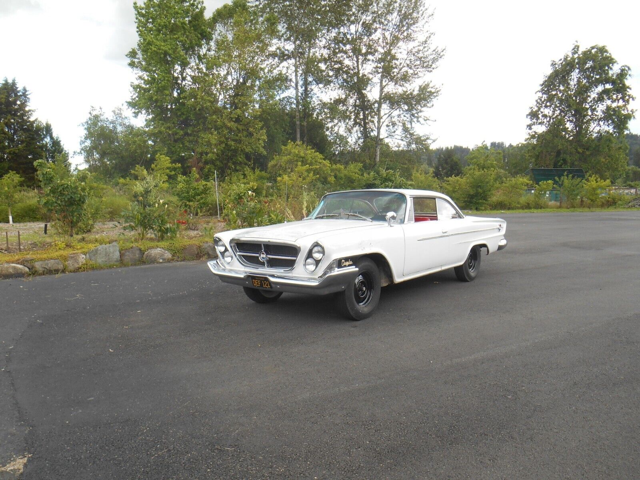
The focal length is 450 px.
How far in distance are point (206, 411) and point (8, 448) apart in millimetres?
1136

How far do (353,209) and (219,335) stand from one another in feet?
8.17

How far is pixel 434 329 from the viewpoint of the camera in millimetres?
4824

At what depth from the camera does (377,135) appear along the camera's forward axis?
114ft

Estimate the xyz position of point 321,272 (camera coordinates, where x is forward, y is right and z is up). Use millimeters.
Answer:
(4613, 14, -331)

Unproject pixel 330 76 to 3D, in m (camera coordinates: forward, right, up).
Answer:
(35.00, 0.82, 12.61)

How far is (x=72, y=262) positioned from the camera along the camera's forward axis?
8094mm

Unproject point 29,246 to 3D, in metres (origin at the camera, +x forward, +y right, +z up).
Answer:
(8.63, -5.51, -0.13)

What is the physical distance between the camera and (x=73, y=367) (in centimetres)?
388

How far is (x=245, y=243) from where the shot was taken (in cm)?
532

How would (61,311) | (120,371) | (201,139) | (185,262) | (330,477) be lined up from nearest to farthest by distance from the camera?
(330,477) < (120,371) < (61,311) < (185,262) < (201,139)

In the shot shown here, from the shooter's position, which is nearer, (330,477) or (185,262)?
(330,477)

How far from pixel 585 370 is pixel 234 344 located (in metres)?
3.08

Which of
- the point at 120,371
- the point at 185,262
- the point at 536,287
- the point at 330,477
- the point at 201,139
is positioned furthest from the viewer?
the point at 201,139

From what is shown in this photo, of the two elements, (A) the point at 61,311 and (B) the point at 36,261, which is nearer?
(A) the point at 61,311

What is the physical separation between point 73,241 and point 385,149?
29.1 m

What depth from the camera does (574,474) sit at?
7.83 ft

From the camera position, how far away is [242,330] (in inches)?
191

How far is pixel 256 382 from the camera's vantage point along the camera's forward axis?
11.6 ft

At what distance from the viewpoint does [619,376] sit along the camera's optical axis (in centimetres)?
363

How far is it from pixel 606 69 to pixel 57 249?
55.0 meters

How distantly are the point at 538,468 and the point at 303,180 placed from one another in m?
15.7

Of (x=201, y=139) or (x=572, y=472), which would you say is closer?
(x=572, y=472)
